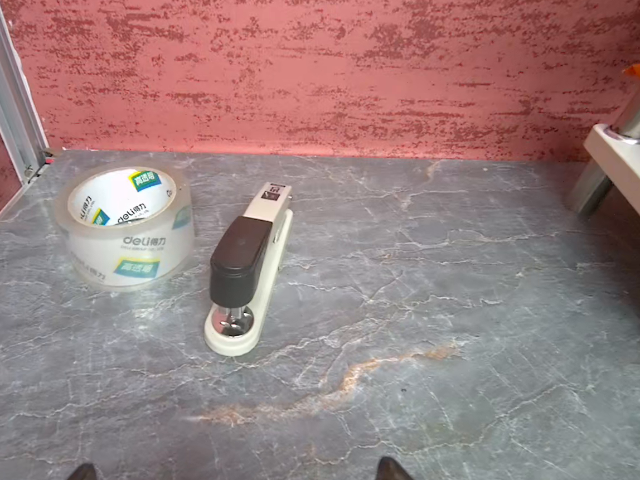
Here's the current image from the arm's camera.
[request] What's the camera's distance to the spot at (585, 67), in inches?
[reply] 18.1 in
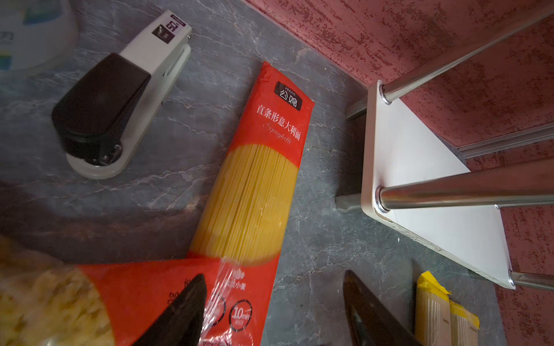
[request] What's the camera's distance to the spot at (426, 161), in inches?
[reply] 12.7 in
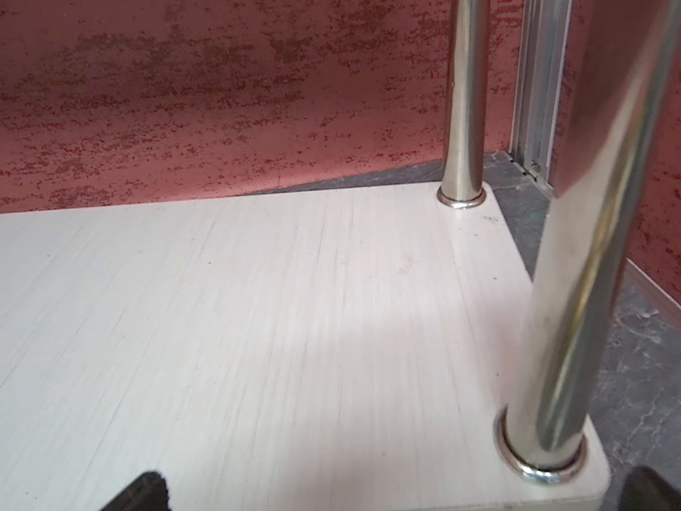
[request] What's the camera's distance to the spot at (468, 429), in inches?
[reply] 6.5 in
